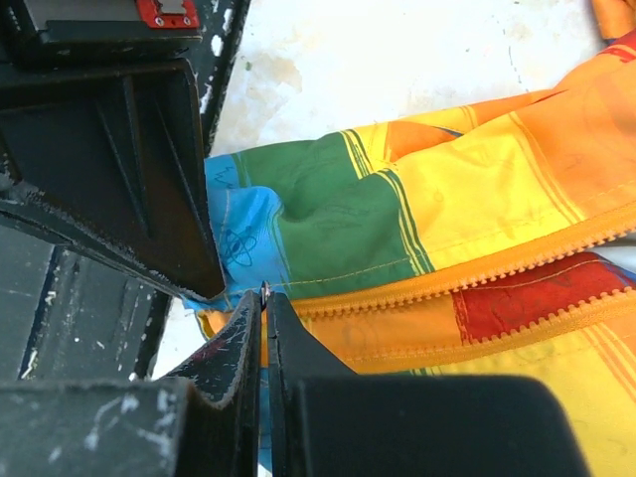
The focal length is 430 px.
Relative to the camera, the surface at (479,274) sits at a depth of 0.171 metres.
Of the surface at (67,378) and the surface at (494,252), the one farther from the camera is the surface at (67,378).
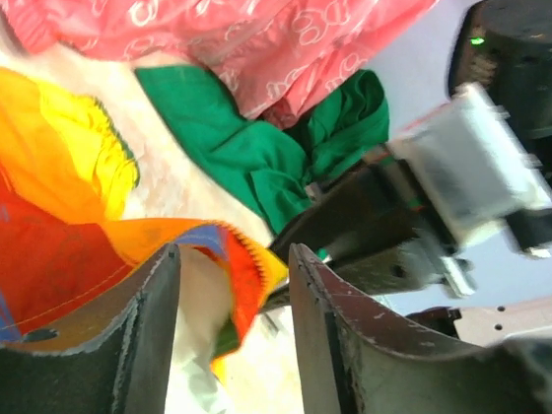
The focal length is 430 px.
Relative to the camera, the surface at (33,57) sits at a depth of 0.315 metres.
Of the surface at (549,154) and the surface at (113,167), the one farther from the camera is the surface at (113,167).
